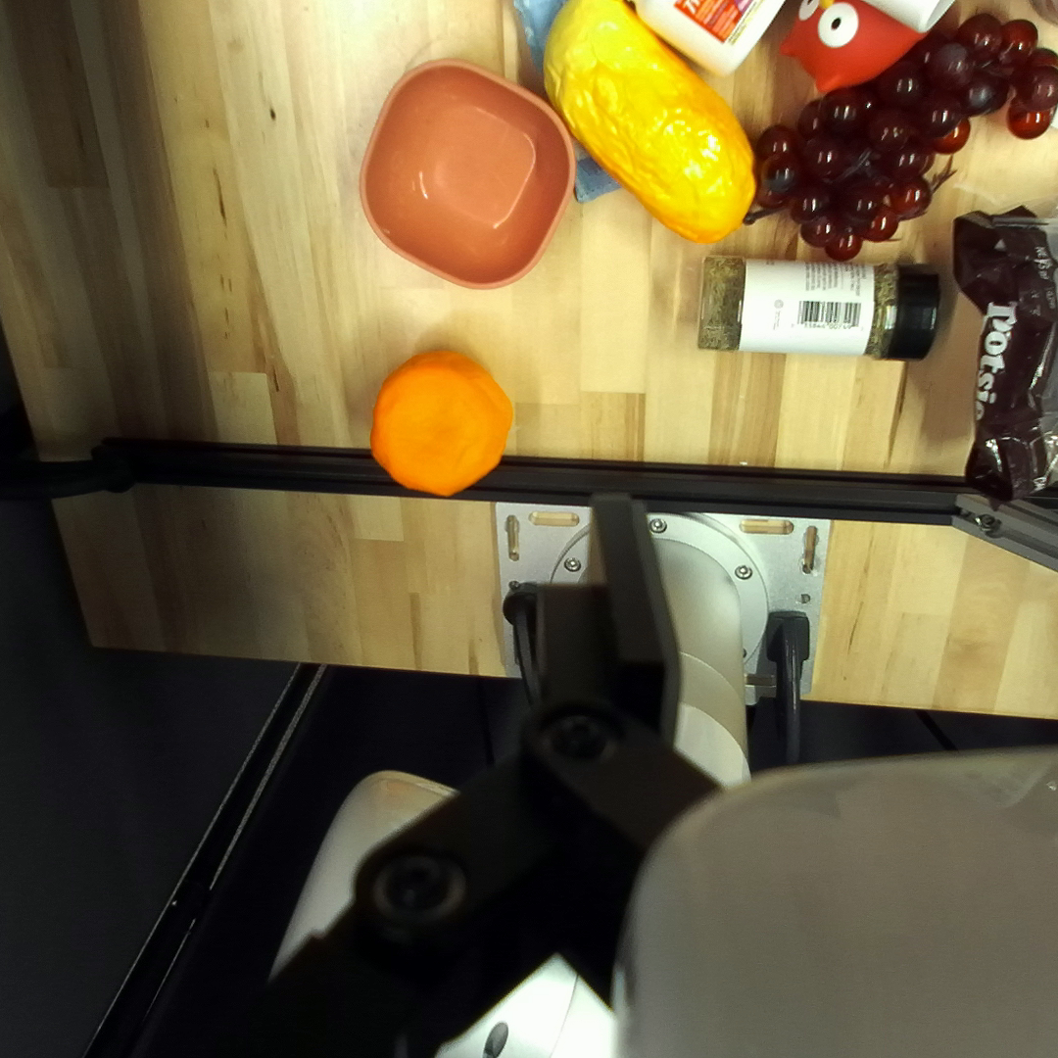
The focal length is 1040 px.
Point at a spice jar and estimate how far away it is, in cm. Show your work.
Position in the image: (783, 307)
Edges: (700, 302), (937, 314)
Span in pixels = √((937 − 700)² + (314 − 302)²) = 237 px
Real span ≈ 10.6 cm
Depth = focal length × real span ÷ span in pixels = 1040 × 10.6 ÷ 237 = 46.5 cm
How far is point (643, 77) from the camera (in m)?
0.434
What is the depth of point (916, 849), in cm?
7.1
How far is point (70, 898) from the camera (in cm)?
73.6
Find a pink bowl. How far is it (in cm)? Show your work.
Position in the image: (469, 167)
Edges: (375, 128), (558, 221)
Span in pixels = √((558 − 375)² + (221 − 128)²) = 205 px
Real span ≈ 9.6 cm
Depth = focal length × real span ÷ span in pixels = 1040 × 9.6 ÷ 205 = 48.7 cm
